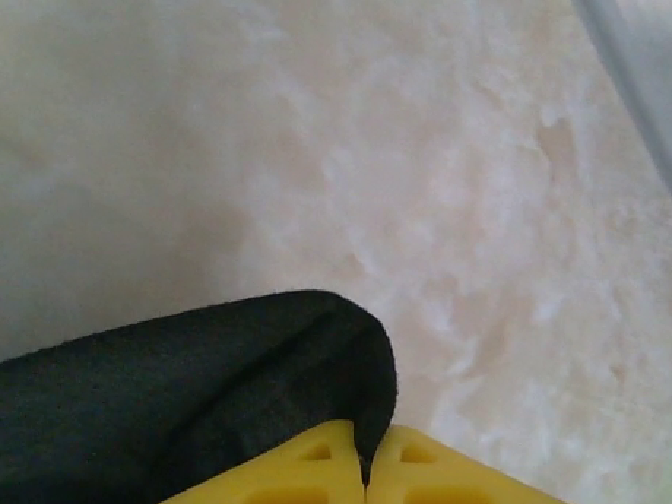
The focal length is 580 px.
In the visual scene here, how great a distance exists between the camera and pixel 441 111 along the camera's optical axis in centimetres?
21.9

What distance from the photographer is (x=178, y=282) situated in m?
0.166

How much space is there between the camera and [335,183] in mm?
193

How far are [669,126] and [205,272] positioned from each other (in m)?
0.300

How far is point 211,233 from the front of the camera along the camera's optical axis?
0.169 meters

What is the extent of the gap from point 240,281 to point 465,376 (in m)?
0.120

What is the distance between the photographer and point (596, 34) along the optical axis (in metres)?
0.276

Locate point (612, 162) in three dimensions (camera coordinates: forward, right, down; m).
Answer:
(0.299, 0.148, -0.048)

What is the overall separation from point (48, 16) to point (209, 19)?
1.62 inches

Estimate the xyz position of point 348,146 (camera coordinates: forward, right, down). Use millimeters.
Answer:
(195, 4, -36)

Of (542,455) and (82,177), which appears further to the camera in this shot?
(542,455)

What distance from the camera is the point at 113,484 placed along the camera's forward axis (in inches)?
5.49

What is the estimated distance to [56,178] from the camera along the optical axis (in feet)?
0.471

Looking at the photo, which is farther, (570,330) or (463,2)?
(570,330)

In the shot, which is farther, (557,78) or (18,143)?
(557,78)

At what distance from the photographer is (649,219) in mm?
333
